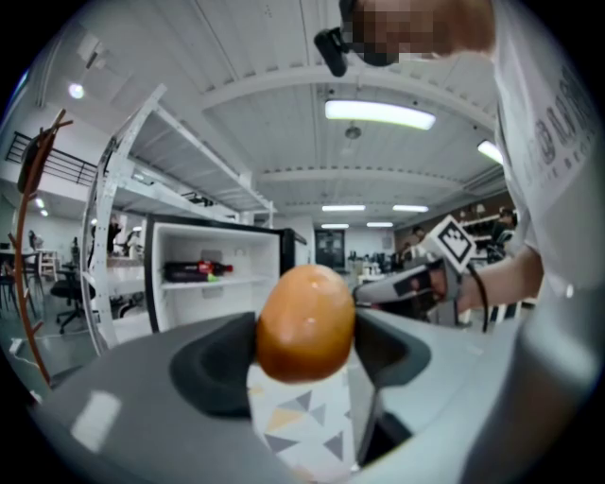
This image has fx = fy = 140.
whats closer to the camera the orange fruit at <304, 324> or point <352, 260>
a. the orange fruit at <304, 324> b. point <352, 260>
a.
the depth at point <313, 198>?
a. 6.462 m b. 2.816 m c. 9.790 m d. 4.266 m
d.
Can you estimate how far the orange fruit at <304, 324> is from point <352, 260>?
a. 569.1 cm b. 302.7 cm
a.
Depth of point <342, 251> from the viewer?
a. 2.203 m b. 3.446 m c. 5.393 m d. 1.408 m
c.
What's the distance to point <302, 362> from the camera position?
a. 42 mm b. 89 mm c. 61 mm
c.
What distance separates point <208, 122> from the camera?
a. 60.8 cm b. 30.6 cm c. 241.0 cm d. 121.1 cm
d.
